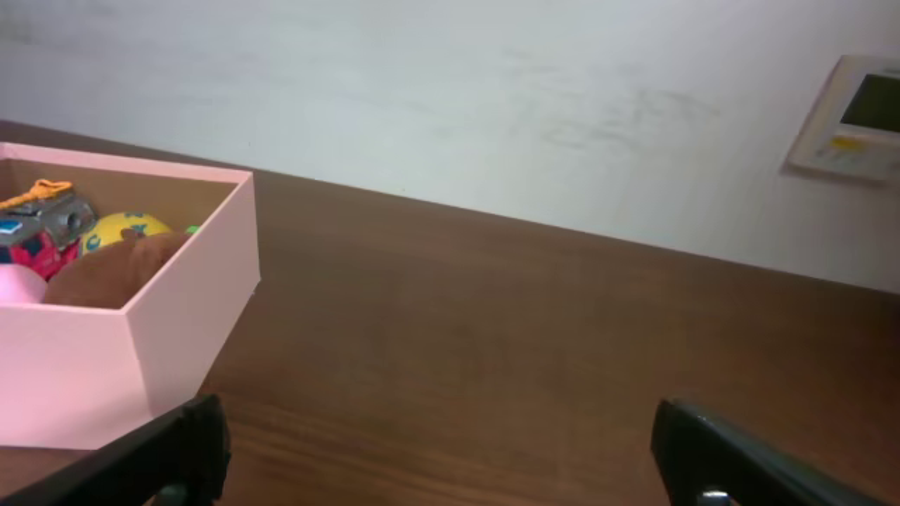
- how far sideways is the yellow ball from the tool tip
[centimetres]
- Around 24.8 centimeters left.
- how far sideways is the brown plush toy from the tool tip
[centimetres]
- Around 20.8 centimeters left.
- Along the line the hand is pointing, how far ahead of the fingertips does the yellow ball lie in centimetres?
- 23.4 centimeters forward.
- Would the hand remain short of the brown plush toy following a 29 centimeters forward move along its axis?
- No.
